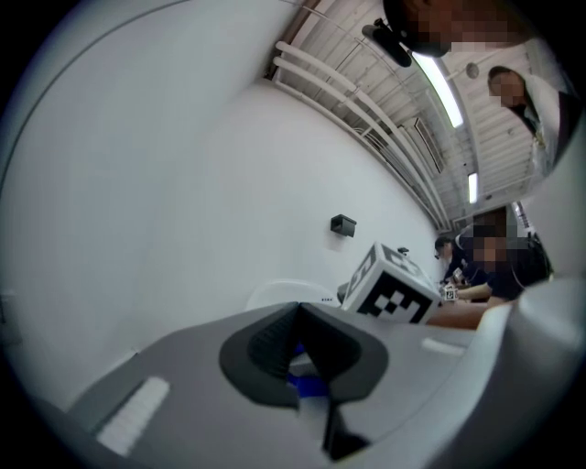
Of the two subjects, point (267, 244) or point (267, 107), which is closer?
point (267, 244)

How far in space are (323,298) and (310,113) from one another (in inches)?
64.61

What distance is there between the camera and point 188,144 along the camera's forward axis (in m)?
0.596

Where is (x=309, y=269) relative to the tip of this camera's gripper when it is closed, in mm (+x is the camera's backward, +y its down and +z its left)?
(-709, 161, -88)

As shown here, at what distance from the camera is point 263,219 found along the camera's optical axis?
2.437 feet

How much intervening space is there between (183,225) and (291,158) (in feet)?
2.628

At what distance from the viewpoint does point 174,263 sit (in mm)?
505

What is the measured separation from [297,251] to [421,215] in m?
2.818

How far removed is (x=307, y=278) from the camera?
2.618ft

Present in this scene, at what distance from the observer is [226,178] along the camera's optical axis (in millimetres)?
683

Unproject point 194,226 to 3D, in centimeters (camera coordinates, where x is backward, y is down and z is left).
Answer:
(-57.5, -3.7, 47.4)

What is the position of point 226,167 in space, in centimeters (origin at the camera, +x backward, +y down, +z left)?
(-69.2, -38.2, 38.2)

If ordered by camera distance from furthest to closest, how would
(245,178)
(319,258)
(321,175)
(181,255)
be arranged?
1. (321,175)
2. (319,258)
3. (245,178)
4. (181,255)

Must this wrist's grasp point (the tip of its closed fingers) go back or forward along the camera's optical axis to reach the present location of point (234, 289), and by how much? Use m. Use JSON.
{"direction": "forward", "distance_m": 0.501}

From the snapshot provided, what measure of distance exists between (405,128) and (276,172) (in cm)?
192.3

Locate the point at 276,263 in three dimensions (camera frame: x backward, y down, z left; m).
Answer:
(-0.733, 0.156, 0.092)

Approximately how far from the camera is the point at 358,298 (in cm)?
9.8

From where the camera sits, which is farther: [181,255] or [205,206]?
[205,206]

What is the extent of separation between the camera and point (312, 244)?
2.827 feet

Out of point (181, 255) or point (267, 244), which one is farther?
point (267, 244)

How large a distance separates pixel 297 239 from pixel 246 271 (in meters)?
0.339

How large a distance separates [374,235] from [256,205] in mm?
1095

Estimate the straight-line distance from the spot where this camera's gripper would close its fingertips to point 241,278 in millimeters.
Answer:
612

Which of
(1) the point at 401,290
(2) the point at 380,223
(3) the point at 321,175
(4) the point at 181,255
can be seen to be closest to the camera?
(1) the point at 401,290

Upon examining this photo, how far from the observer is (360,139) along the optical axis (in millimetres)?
1441

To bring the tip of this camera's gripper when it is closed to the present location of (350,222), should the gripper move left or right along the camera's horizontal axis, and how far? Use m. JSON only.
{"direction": "right", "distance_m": 0.384}

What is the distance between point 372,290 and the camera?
95 mm
